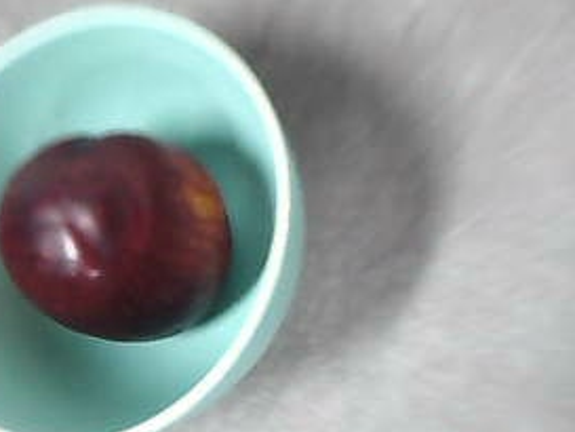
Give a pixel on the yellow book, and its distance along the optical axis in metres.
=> I can't see the yellow book here.
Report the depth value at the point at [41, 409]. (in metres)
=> The range from the camera to the point at [41, 409] is 0.248 m.
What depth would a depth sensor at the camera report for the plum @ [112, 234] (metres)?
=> The distance from the camera to the plum @ [112, 234] comes out to 0.238 m.
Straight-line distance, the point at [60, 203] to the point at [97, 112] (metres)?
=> A straight line from the point at [60, 203] to the point at [97, 112] would be 0.062 m long.
